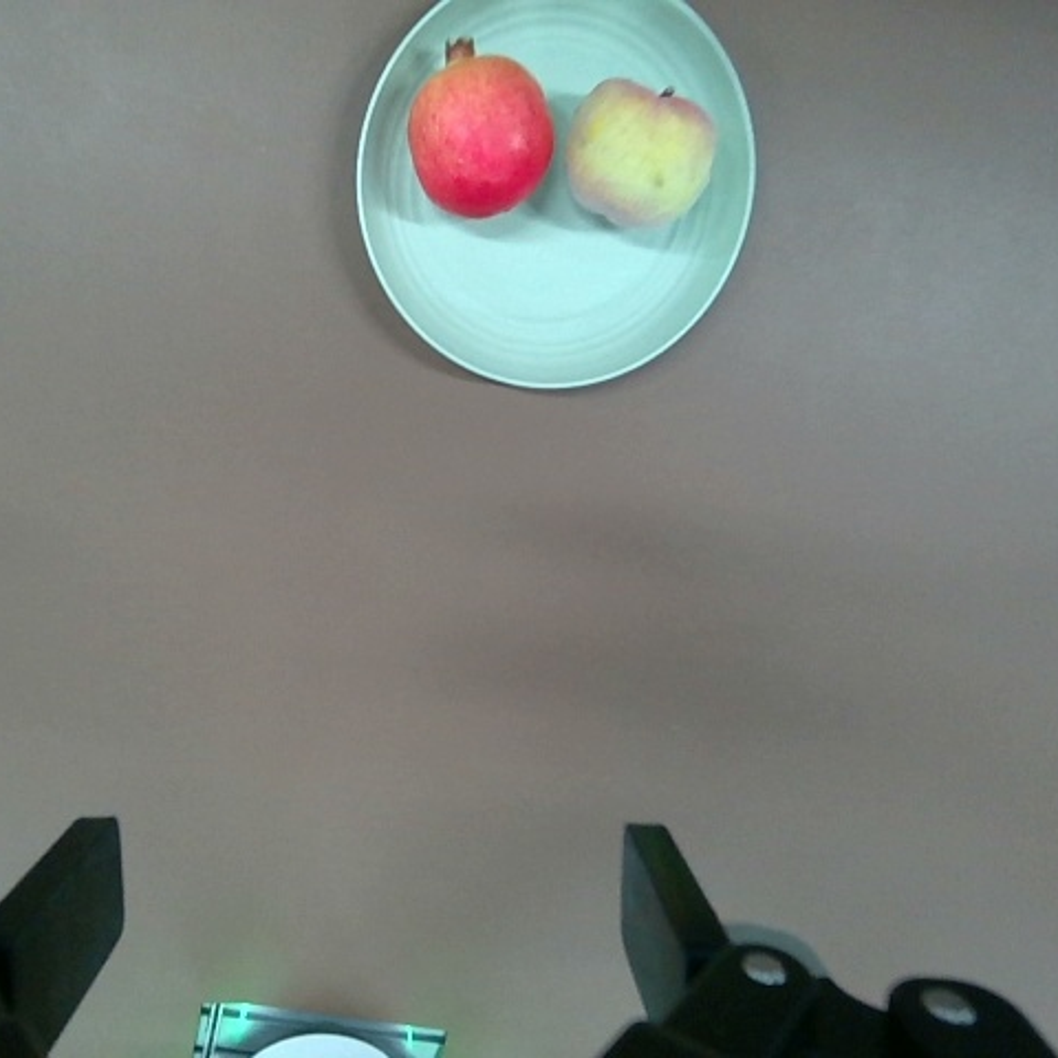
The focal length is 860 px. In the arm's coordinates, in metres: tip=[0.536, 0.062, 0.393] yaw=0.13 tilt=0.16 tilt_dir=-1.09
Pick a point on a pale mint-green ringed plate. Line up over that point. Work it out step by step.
Pale mint-green ringed plate: pixel (541, 296)
Where the gripper would land: (376, 463)
Error right in the image ≈ 0.101 m
Error up in the image ≈ 0.101 m
Image right, in the arm's axes = (cos(yaw), sin(yaw)) = (cos(0.13), sin(0.13)) = (0.992, 0.130)
Image up, in the arm's axes = (-sin(yaw), cos(yaw)) = (-0.130, 0.992)
Move = error right * image right + error up * image up = 0.101 * (0.992, 0.130) + 0.101 * (-0.130, 0.992) = (0.087, 0.113) m
Target = tip + move = (0.536, 0.062) + (0.087, 0.113) = (0.623, 0.175) m
Distance to move = sqrt(0.087^2 + 0.113^2) = 0.143 m
Lined up before the move (within 0.02 m)? 0.143 >= 0.02, so no
